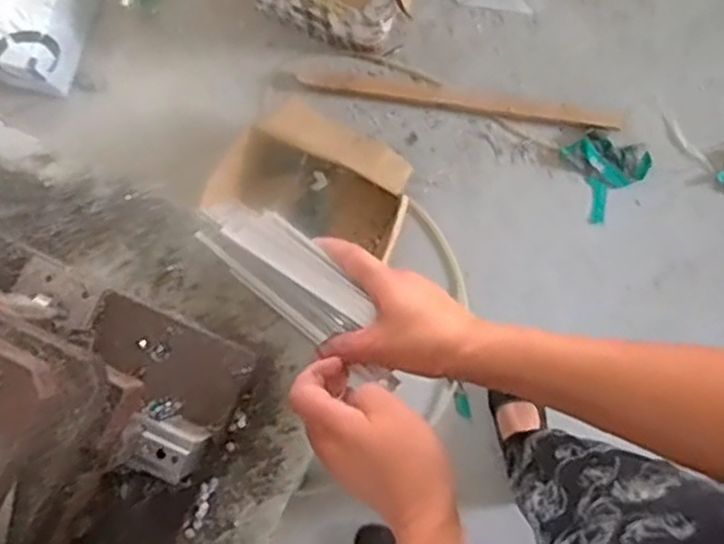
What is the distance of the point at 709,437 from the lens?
41.9 centimetres

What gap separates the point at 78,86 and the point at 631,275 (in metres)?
1.195

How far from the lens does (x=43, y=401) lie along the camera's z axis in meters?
0.323

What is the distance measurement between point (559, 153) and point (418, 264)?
0.373 m

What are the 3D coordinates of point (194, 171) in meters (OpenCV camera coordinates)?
(-0.341, -0.209, 1.492)

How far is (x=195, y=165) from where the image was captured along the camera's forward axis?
4.881ft

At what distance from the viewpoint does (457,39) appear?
1502 millimetres

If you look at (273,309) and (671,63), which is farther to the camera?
(671,63)

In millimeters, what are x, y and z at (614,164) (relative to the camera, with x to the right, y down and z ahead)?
(521, -222, 1459)

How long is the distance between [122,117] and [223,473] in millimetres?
1077

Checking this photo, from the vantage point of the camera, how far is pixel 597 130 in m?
1.469

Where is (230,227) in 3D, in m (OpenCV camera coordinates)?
(-0.100, -0.036, 0.567)

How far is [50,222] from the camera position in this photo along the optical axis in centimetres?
59.9

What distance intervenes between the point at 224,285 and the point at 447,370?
0.658ft

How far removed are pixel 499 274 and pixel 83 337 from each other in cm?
104.8

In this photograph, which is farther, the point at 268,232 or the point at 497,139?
the point at 497,139

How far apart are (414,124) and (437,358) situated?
105.2 centimetres

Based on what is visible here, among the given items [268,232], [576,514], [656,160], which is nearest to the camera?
[268,232]

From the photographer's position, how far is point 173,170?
4.866 feet

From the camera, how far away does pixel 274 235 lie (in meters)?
0.569

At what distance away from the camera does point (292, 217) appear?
1.435m

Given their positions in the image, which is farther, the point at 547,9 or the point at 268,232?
the point at 547,9

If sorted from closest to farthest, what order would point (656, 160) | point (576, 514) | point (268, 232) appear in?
1. point (268, 232)
2. point (576, 514)
3. point (656, 160)
